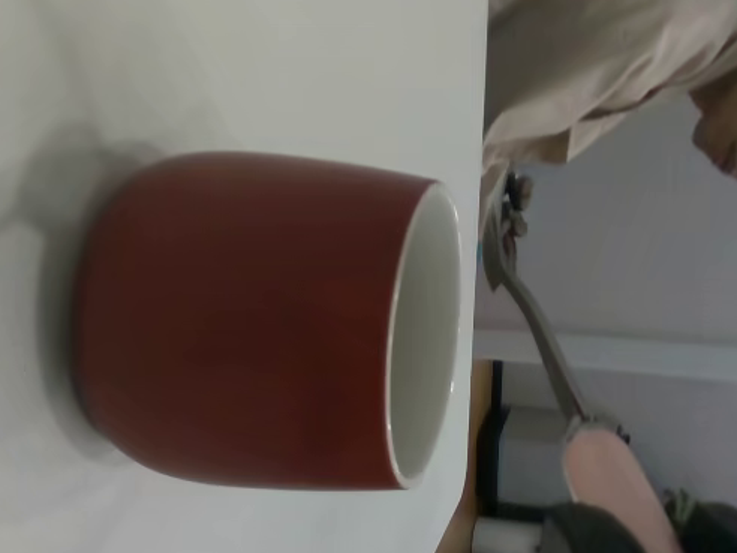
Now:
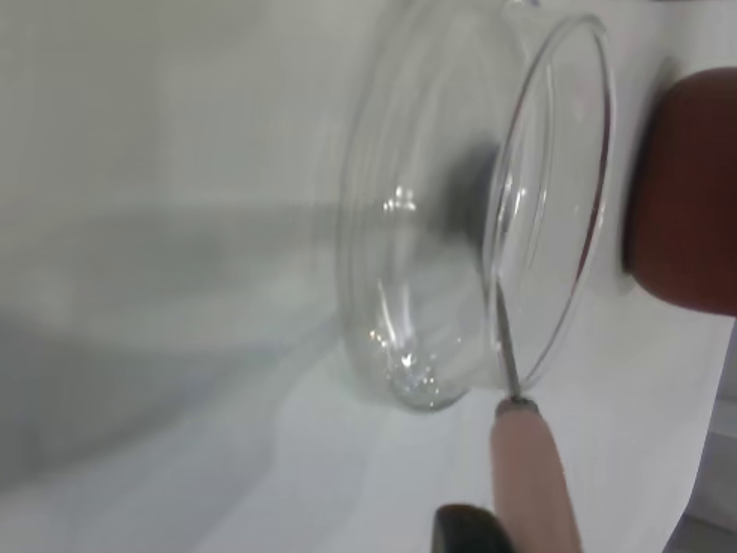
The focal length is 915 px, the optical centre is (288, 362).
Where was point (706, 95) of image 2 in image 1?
[130, 211]
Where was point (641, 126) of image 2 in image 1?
[54, 265]
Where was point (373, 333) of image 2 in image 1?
out of view
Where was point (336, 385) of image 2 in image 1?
out of view
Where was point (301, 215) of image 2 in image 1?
out of view
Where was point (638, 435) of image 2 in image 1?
[296, 531]
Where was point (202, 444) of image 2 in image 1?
out of view
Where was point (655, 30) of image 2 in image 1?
[16, 138]
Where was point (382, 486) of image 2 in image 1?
out of view
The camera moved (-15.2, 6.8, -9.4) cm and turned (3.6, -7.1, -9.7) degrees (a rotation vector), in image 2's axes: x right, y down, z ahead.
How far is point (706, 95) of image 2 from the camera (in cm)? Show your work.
In image 1: (130, 211)
Lens distortion: small
Corrected for the turn = (130, 211) rotated by (-3.6, 7.1, 9.7) degrees = (267, 256)
Shift in x = 267 - 706 = -439 px
Pixels from centre = 267 - 288 = -21 px
Depth = (focal length * move right - pixels from centre * move ahead) / shift = (915 * (-15.2) - (-21) * (-9.4)) / (-439) = (-13908 - 197.4) / (-439) = -14105.4 / (-439) = 32.1 cm
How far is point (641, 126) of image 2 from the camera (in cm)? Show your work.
In image 1: (54, 265)
Lens distortion: small
Corrected for the turn = (54, 265) rotated by (-3.6, 7.1, 9.7) degrees = (186, 297)
Shift in x = 186 - 641 = -455 px
Pixels from centre = 186 - 288 = -102 px
Depth = (focal length * move right - pixels from centre * move ahead) / shift = (915 * (-15.2) - (-102) * (-9.4)) / (-455) = (-13908 - 958.8) / (-455) = -14866.8 / (-455) = 32.7 cm
